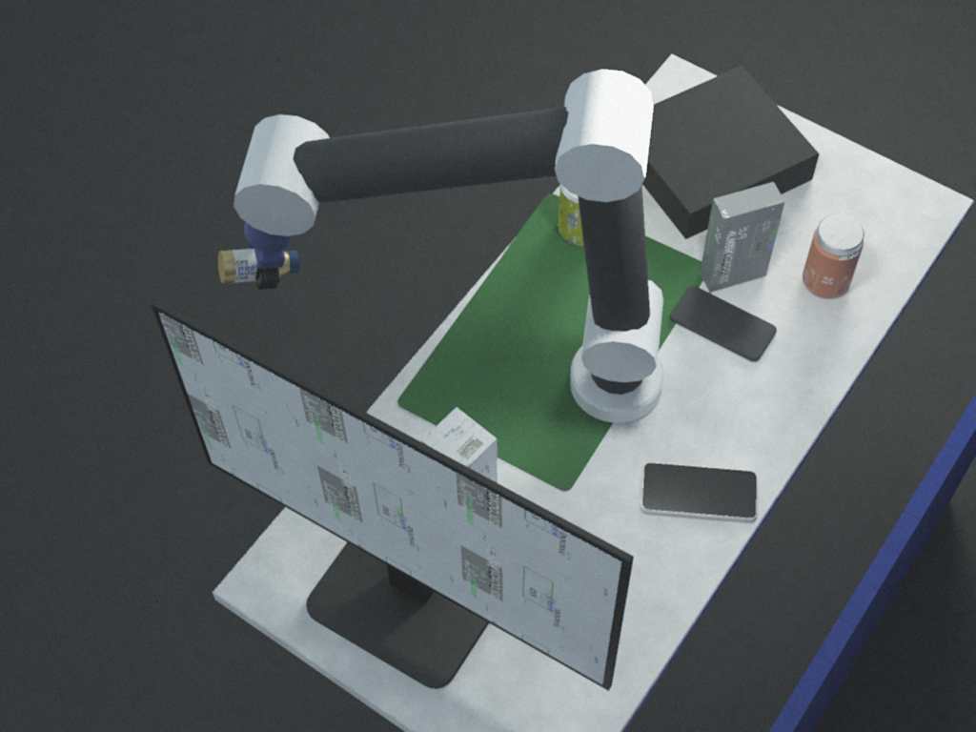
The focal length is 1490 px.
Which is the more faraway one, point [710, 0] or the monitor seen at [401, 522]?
Point [710, 0].
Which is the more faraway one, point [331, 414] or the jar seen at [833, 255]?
The jar seen at [833, 255].
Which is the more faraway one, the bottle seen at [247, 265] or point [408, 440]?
The bottle seen at [247, 265].
